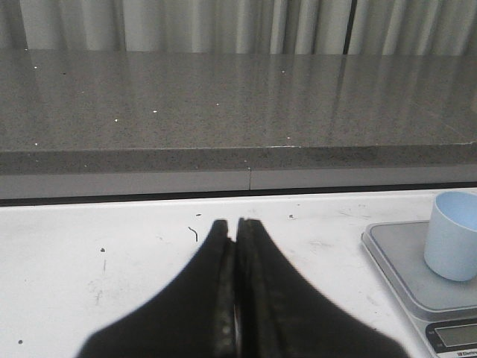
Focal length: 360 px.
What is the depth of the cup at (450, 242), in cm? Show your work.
True size ~ 10.0 cm
Opposite edges: (450, 192), (450, 279)
Size in the image = 279 - 192 = 87 px
Depth = focal length * true size / size in the image = 360 * 10.0 / 87 = 41.4 cm
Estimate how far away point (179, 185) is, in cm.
60.5
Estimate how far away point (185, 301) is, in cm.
7.2
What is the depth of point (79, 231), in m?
0.53
